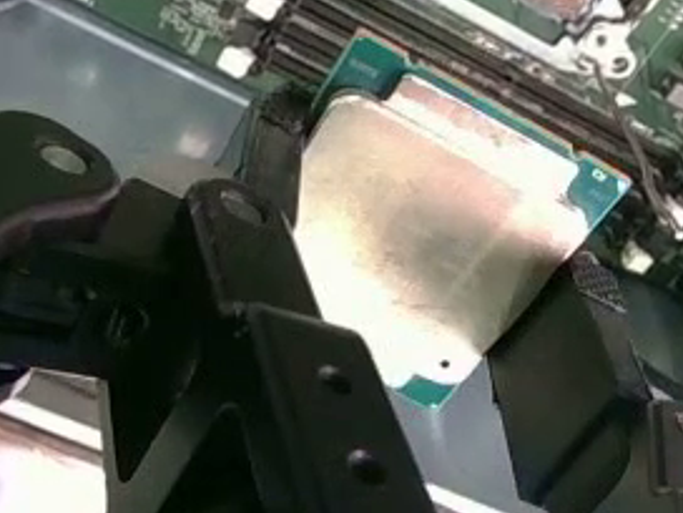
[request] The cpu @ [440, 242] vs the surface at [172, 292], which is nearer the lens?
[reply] surface at [172, 292]
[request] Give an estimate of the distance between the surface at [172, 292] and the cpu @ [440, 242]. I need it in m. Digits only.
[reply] 0.05
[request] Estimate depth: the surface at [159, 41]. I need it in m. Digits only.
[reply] 0.31
